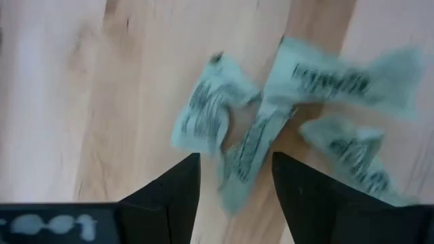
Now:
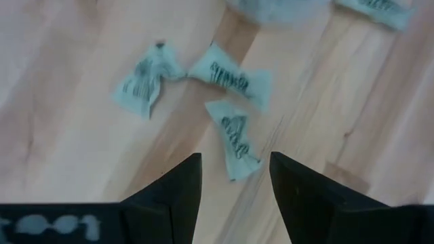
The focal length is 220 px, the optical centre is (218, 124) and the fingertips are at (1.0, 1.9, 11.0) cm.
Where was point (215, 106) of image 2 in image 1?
[316, 128]
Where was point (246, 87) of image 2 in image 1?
[365, 88]
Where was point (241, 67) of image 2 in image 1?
[342, 60]
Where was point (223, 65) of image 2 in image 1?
[314, 65]
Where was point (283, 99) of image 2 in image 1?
out of view
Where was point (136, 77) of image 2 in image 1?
[194, 111]
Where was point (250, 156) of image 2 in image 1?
[394, 194]
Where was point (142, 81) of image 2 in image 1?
[202, 115]
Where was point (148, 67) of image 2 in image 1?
[207, 94]
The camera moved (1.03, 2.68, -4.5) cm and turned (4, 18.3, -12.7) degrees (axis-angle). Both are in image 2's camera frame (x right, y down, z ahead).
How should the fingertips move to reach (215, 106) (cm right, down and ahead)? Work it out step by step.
Match in image 1: (316, 128)
Lens distortion: small
Corrected for the turn = (316, 128) rotated by (-4, -18.3, 12.7) degrees = (236, 155)
Shift in y = 155 - 106 = 49 px
Pixels from centre = 155 - 124 = 31 px
Depth = (focal length * move down - pixels from centre * move ahead) / shift = (220 * 2.68 - 31 * (-4.5)) / 49 = (589.6 - (-139.5)) / 49 = 729.1 / 49 = 14.9 cm
Right of the camera = (x - centre x) * depth / focal length = (215 - 218) * 14.9 / 220 = -0.2 cm
Down from the camera = (y - centre y) * depth / focal length = (106 - 124) * 14.9 / 220 = -1.2 cm
From the fingertips = (right, down, depth) - fingertips = (-0.2, -1.2, 14.9) - (1.0, 1.9, 11.0) = (-1.2, -3.1, 3.9) cm
Between the fingers? no
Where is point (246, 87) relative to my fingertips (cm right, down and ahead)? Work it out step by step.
Match in image 1: (365, 88)
Lens distortion: small
Corrected for the turn = (365, 88) rotated by (-4, -18.3, 12.7) degrees = (281, 129)
Shift in y = 129 - 87 = 42 px
Pixels from centre = 129 - 124 = 5 px
Depth = (focal length * move down - pixels from centre * move ahead) / shift = (220 * 2.68 - 5 * (-4.5)) / 42 = (589.6 - (-22.5)) / 42 = 612.1 / 42 = 14.6 cm
Right of the camera = (x - centre x) * depth / focal length = (246 - 218) * 14.6 / 220 = 1.9 cm
Down from the camera = (y - centre y) * depth / focal length = (87 - 124) * 14.6 / 220 = -2.5 cm
From the fingertips = (right, down, depth) - fingertips = (1.9, -2.5, 14.6) - (1.0, 1.9, 11.0) = (0.9, -4.4, 3.6) cm
Between the fingers? no
